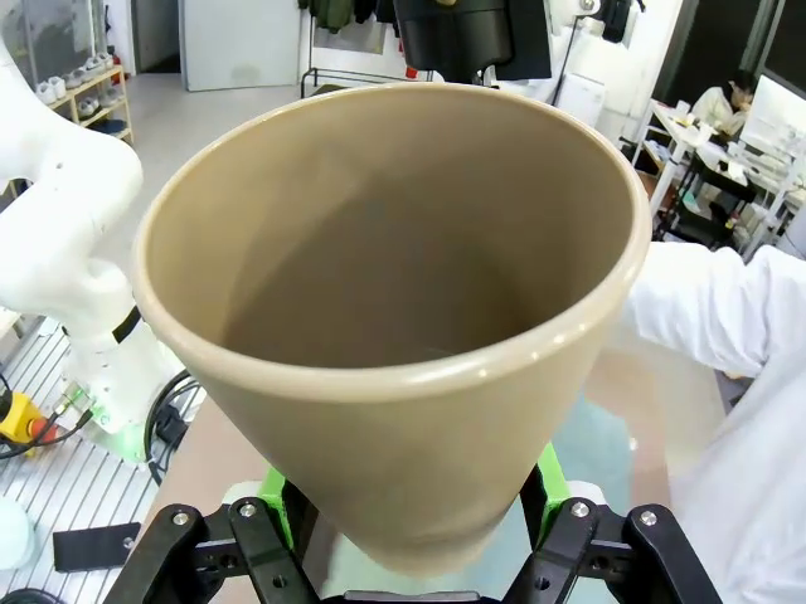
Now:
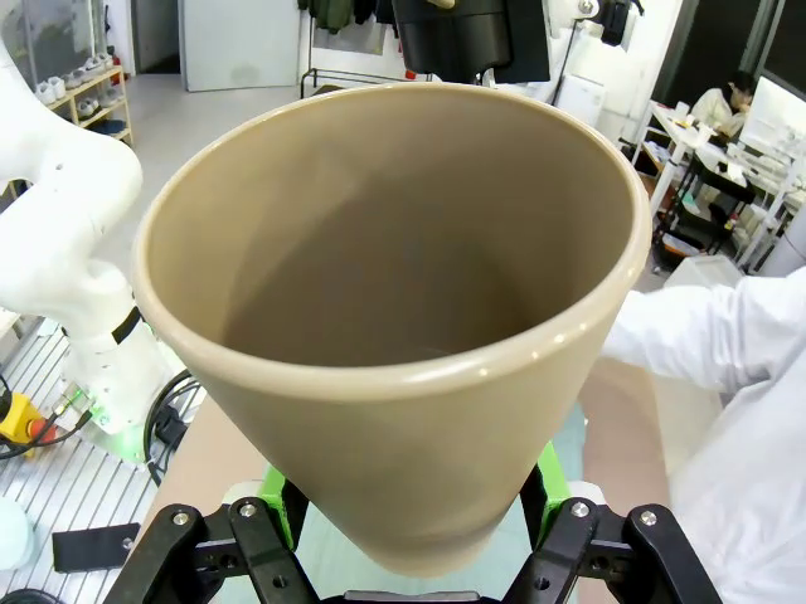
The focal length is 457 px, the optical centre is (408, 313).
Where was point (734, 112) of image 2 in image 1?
[735, 111]
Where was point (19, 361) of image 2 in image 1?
[19, 361]
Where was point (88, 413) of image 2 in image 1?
[89, 412]
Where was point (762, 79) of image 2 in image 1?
[763, 78]
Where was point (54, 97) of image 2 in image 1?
[55, 97]
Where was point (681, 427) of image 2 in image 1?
[682, 426]
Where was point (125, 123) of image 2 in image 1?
[125, 123]
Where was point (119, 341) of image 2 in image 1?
[119, 340]
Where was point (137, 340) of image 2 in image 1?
[138, 339]
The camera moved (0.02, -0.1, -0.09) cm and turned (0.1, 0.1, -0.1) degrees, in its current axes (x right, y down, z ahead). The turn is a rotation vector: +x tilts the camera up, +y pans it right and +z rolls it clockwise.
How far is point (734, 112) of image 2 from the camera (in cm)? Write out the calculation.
Match in image 1: (735, 111)
Lens distortion: too large to triangulate
Estimated depth ≈ 242.5 cm
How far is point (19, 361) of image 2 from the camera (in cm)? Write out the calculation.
Match in image 1: (19, 361)
Lens distortion: too large to triangulate
Estimated depth ≈ 62.2 cm
